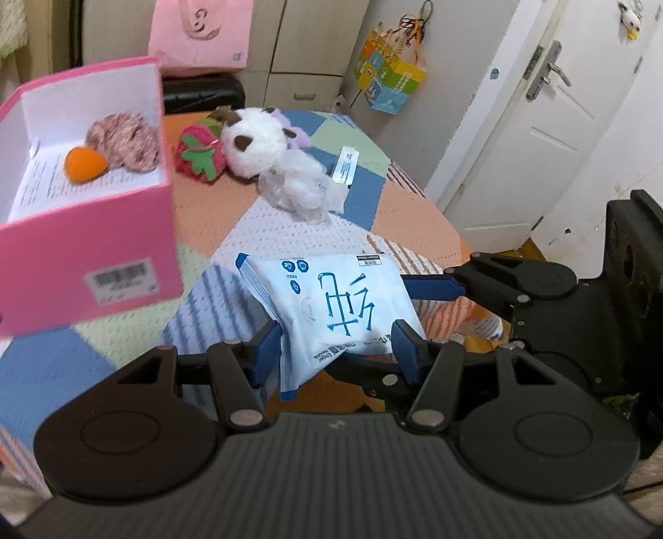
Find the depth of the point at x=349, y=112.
1247 millimetres
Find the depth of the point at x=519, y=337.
132 millimetres
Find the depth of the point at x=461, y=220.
1131 millimetres
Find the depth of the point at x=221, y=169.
319 millimetres
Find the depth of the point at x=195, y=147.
288 millimetres
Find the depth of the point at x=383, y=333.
185 millimetres
